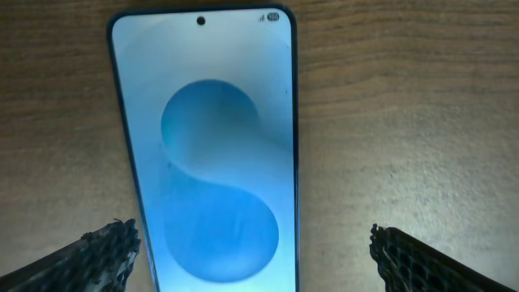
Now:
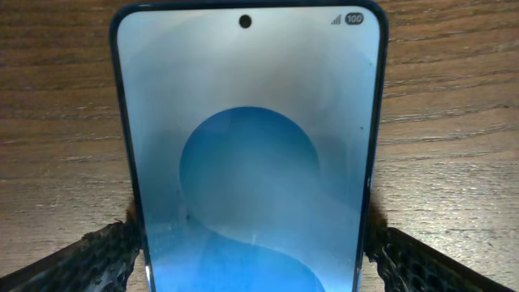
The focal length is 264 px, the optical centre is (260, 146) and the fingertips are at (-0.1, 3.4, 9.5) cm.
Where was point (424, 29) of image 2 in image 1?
[325, 23]
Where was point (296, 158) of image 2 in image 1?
[244, 116]
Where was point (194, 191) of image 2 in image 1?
[171, 144]
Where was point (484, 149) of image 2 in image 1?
[377, 106]
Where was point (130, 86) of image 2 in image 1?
[123, 72]
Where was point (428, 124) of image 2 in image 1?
[336, 89]
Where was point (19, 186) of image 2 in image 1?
[35, 154]
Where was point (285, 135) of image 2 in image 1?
[234, 100]
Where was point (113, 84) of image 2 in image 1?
[110, 70]
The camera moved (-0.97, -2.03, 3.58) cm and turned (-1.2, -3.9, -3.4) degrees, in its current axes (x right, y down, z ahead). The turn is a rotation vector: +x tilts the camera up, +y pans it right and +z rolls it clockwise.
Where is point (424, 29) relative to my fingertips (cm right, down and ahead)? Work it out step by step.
In image 1: (325, 23)
Lens distortion: small
Without the rotation = (325, 23) rotated by (1.2, 3.9, 3.4) degrees = (353, 18)
Shift in x = 353 − 424 = -71 px
Pixels from centre = 353 − 260 = 93 px
Depth = (focal length × move right − pixels from centre × move ahead) ÷ shift = (264 × (-0.97) − 93 × 3.58) ÷ (-71) = (-256.08 − 332.94) ÷ (-71) = -589.02 ÷ (-71) = 8.3 cm
Right of the camera = (x − centre x) × depth ÷ focal length = (424 − 260) × 8.3 ÷ 264 = 5.2 cm
Down from the camera = (y − centre y) × depth ÷ focal length = (29 − 146) × 8.3 ÷ 264 = -3.7 cm
Offset = (right, down, depth) − fingertips = (5.2, -3.7, 8.3) − (-0.1, 3.4, 9.5) = (5.3, -7.1, -1.2) cm
If I closed now, would that point be between the fingertips? no
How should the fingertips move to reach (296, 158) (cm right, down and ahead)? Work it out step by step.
In image 1: (244, 116)
Lens distortion: small
Without the rotation = (244, 116) rotated by (1.2, 3.9, 3.4) degrees = (264, 110)
Shift in y = 110 − 158 = -48 px
Pixels from centre = 110 − 146 = -36 px
Depth = (focal length × move down − pixels from centre × move ahead) ÷ shift = (264 × (-2.03) − (-36) × 3.58) ÷ (-48) = (-535.92 − (-128.88)) ÷ (-48) = -407.04 ÷ (-48) = 8.5 cm
Right of the camera = (x − centre x) × depth ÷ focal length = (296 − 260) × 8.5 ÷ 264 = 1.2 cm
Down from the camera = (y − centre y) × depth ÷ focal length = (158 − 146) × 8.5 ÷ 264 = 0.4 cm
Offset = (right, down, depth) − fingertips = (1.2, 0.4, 8.5) − (-0.1, 3.4, 9.5) = (1.3, -3.0, -1.0) cm
If I closed now, would that point be between the fingertips? no
